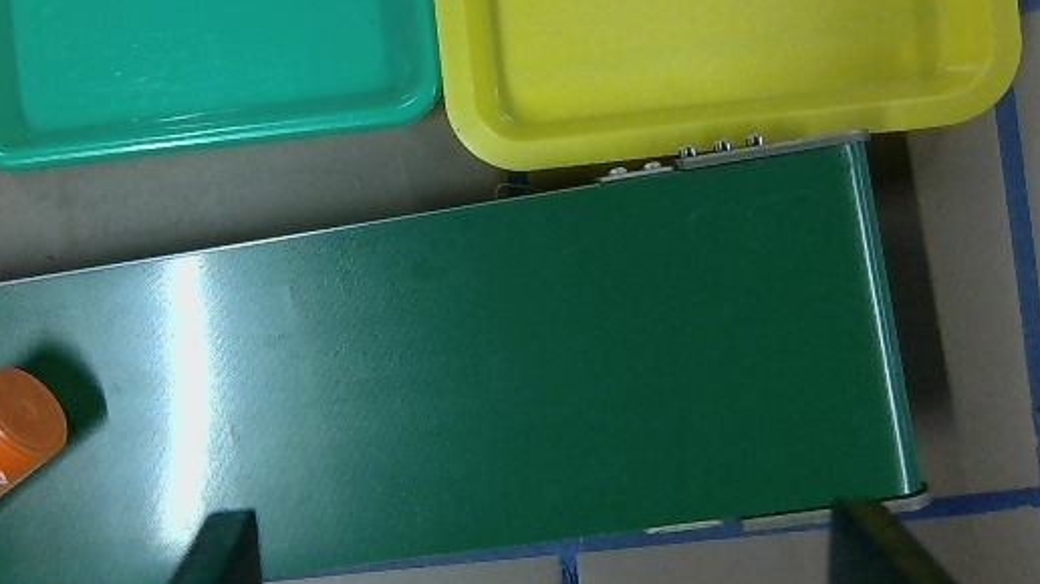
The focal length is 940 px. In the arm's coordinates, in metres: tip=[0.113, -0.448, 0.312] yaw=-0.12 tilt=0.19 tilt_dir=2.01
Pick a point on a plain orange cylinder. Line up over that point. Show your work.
Plain orange cylinder: at (3, 429)
Where the gripper would land: (558, 349)
Offset right in the picture ~ -0.240 m
Offset up in the picture ~ -0.030 m
Picture right, in the arm's axes = (cos(yaw), sin(yaw)) = (cos(-0.12), sin(-0.12)) = (0.993, -0.120)
Picture up, in the arm's axes = (-sin(yaw), cos(yaw)) = (0.120, 0.993)
Move = offset right * picture right + offset up * picture up = -0.240 * (0.993, -0.120) + (-0.030) * (0.120, 0.993) = (-0.242, -0.001) m
Goal = tip + move = (0.113, -0.448) + (-0.242, -0.001) = (-0.129, -0.449) m
Length of the move = sqrt((-0.242)**2 + (-0.001)**2) = 0.242 m
Lined up before the move (within 0.02 m)? 0.242 >= 0.02, so no
